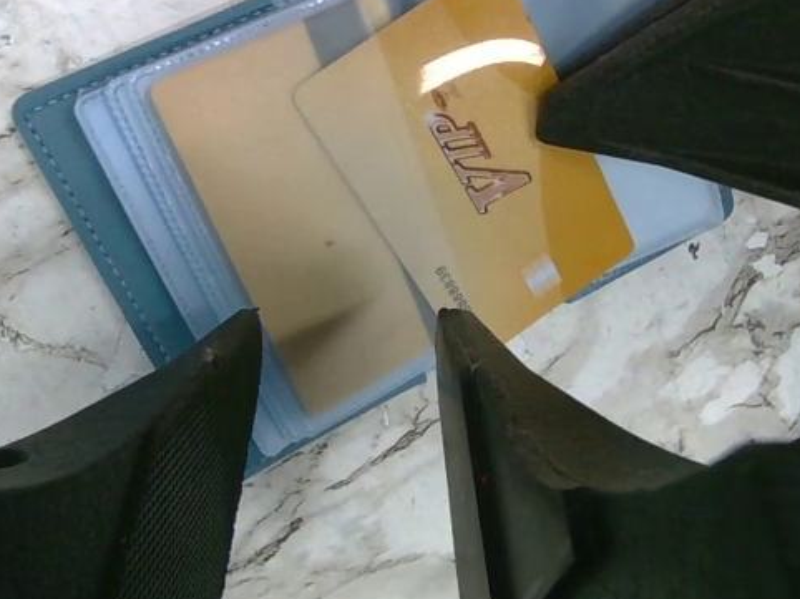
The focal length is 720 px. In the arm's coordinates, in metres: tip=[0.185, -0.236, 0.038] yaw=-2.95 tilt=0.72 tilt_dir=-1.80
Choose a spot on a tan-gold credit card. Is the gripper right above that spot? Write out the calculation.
Tan-gold credit card: at (492, 204)
Spot straight below the gripper: (324, 297)
Offset right in the picture: about 0.041 m
Offset up in the picture: about 0.019 m
Picture right, in the arm's axes = (cos(yaw), sin(yaw)) = (cos(-2.95), sin(-2.95)) = (-0.982, -0.190)
Picture up, in the arm's axes = (-sin(yaw), cos(yaw)) = (0.190, -0.982)
Move = offset right * picture right + offset up * picture up = 0.041 * (-0.982, -0.190) + 0.019 * (0.190, -0.982) = (-0.037, -0.026) m
Target = tip + move = (0.185, -0.236) + (-0.037, -0.026) = (0.148, -0.262) m
Distance to move = sqrt((-0.037)^2 + (-0.026)^2) = 0.045 m
Lined up (within 0.02 m)? 0.045 >= 0.02, so no
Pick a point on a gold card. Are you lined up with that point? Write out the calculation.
Gold card: at (306, 246)
Spot straight below the gripper: (324, 297)
Offset right in the picture: about -0.005 m
Offset up in the picture: about 0.013 m
Picture right, in the arm's axes = (cos(yaw), sin(yaw)) = (cos(-2.95), sin(-2.95)) = (-0.982, -0.190)
Picture up, in the arm's axes = (-sin(yaw), cos(yaw)) = (0.190, -0.982)
Move = offset right * picture right + offset up * picture up = -0.005 * (-0.982, -0.190) + 0.013 * (0.190, -0.982) = (0.007, -0.012) m
Target = tip + move = (0.185, -0.236) + (0.007, -0.012) = (0.192, -0.248) m
Distance to move = sqrt(0.007^2 + (-0.012)^2) = 0.014 m
Lined up (within 0.02 m)? 0.014 < 0.02, so yes
